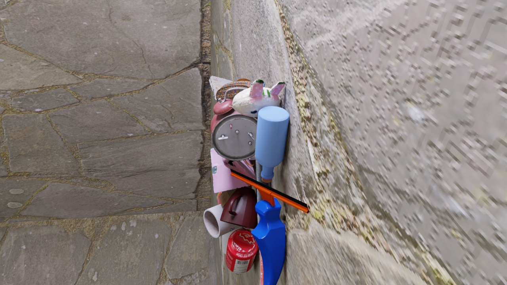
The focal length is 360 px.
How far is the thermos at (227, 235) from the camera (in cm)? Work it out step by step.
Edge pixels: (225, 191), (225, 254)
Physical size across the line of sight ≈ 19.9 cm
Size in the image = 254 − 191 = 63 px
Distance from the camera = focal length × physical size ÷ size in the image = 360 × 19.9 ÷ 63 = 113.7 cm
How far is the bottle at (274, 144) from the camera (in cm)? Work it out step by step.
Edge pixels: (274, 106), (268, 181)
Physical size across the line of sight ≈ 12.2 cm
Size in the image = √((274 − 268)² + (181 − 106)²) = 75 px
Distance from the camera = focal length × physical size ÷ size in the image = 360 × 12.2 ÷ 75 = 58.6 cm
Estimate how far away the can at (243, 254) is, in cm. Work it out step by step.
Edge pixels: (241, 228), (241, 273)
Physical size across the line of sight ≈ 11.2 cm
Size in the image = 273 − 228 = 45 px
Distance from the camera = focal length × physical size ÷ size in the image = 360 × 11.2 ÷ 45 = 89.6 cm
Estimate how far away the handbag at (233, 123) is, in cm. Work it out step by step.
Edge pixels: (240, 79), (235, 160)
Physical size across the line of sight ≈ 18.2 cm
Size in the image = √((240 − 235)² + (160 − 79)²) = 81 px
Distance from the camera = focal length × physical size ÷ size in the image = 360 × 18.2 ÷ 81 = 80.9 cm
